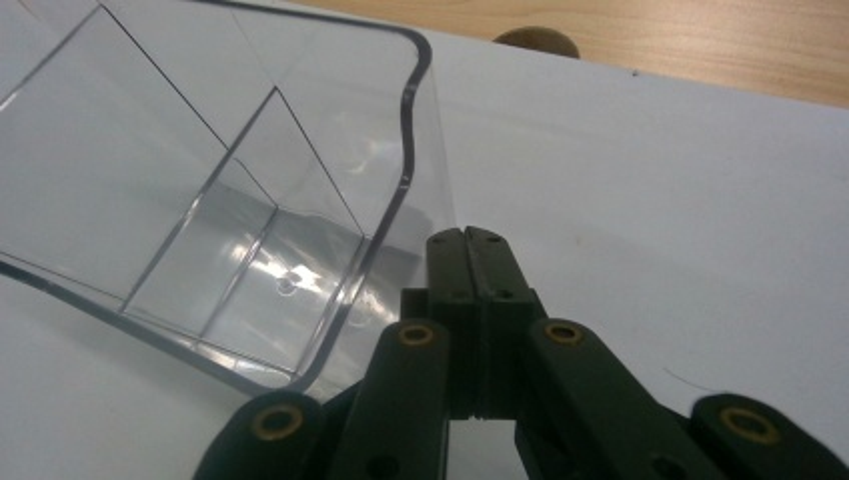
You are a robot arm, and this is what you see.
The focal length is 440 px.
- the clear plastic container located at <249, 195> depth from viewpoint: 18.9 centimetres
